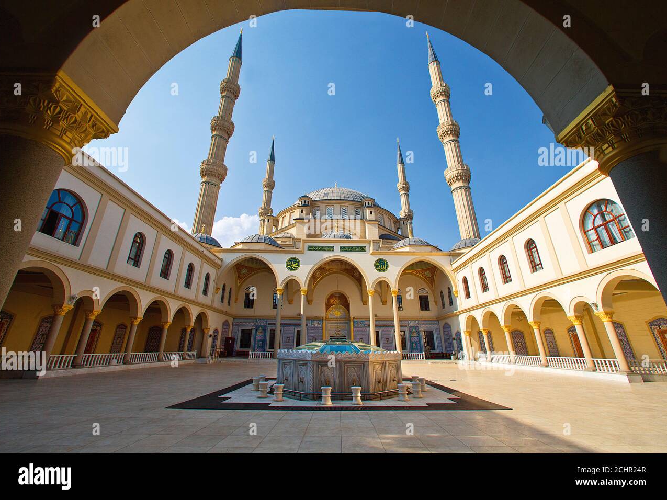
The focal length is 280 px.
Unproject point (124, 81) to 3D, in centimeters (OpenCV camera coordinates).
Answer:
(-247, -198, 331)

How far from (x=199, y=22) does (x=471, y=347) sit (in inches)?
723

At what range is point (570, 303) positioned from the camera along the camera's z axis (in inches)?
381

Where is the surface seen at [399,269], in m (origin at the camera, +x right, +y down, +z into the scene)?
(4.24, 1.28, 18.02)

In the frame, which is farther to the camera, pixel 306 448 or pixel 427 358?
pixel 427 358

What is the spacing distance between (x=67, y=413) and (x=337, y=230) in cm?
2264

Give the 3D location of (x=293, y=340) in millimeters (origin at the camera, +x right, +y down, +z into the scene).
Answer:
(-2863, 6492, 19982)

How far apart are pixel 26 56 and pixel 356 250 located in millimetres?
16660

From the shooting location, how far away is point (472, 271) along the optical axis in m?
16.1

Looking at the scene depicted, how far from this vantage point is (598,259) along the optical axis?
8714 mm

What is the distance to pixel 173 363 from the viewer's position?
12.9 m

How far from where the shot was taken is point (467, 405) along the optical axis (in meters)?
5.11

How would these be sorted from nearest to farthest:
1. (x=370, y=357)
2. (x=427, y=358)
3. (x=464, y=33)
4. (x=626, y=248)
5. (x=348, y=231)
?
(x=464, y=33)
(x=370, y=357)
(x=626, y=248)
(x=427, y=358)
(x=348, y=231)

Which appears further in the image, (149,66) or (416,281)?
(416,281)

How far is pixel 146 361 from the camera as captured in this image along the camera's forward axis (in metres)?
12.3

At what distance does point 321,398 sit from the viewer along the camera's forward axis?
17.8 ft

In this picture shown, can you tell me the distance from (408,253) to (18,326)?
1814cm

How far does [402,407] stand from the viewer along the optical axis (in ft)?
16.4

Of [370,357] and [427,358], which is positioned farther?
[427,358]

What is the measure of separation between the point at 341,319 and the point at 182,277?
37.1 ft

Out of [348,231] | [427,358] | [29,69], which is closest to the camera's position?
[29,69]

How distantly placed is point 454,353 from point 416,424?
1583 centimetres

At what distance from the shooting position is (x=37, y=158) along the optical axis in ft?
8.39
